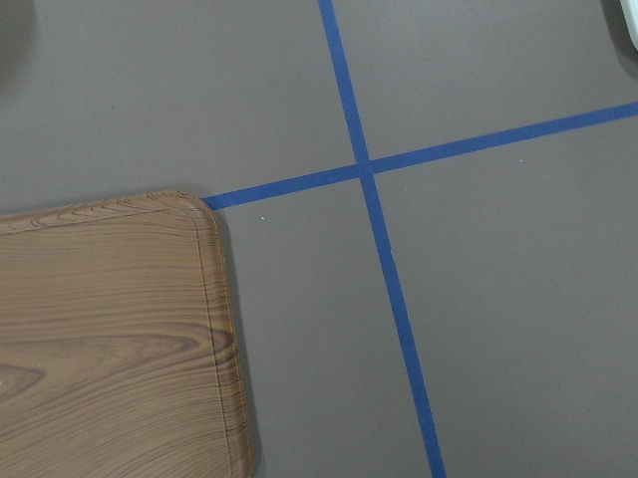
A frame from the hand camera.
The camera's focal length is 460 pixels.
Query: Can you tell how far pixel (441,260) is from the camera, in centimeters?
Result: 32.7 centimeters
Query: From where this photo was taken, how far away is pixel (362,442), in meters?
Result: 0.312 meters
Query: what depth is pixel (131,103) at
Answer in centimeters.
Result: 32.5 centimeters
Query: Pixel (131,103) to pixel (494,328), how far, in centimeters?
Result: 29.9 centimeters
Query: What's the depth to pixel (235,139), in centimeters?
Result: 32.6 centimeters
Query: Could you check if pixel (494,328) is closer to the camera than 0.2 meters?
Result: Nope
